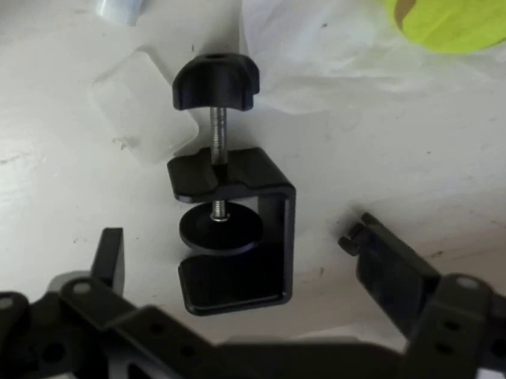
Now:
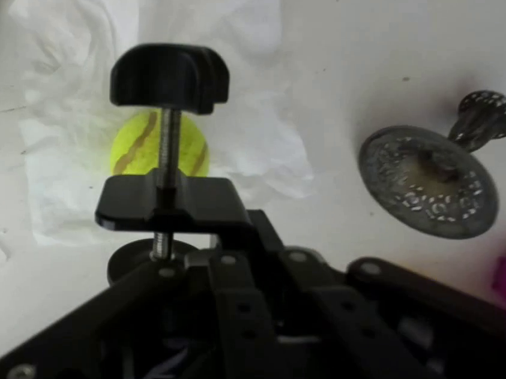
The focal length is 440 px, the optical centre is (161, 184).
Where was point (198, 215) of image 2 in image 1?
moved
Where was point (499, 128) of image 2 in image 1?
out of view
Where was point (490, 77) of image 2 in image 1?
out of view
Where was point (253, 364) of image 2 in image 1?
on the gripper
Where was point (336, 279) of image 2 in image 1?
on the gripper
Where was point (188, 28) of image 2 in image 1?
out of view
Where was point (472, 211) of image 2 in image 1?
out of view
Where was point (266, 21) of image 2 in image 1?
out of view
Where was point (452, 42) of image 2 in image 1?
out of view
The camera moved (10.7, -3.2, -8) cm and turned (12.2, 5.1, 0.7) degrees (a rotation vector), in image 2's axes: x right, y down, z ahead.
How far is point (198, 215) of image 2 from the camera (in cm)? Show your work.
Match in image 1: it moved, so can't triangulate
Estimated depth ≈ 14.4 cm
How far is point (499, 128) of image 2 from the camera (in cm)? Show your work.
Match in image 1: out of view, so can't triangulate
Estimated depth ≈ 31.0 cm
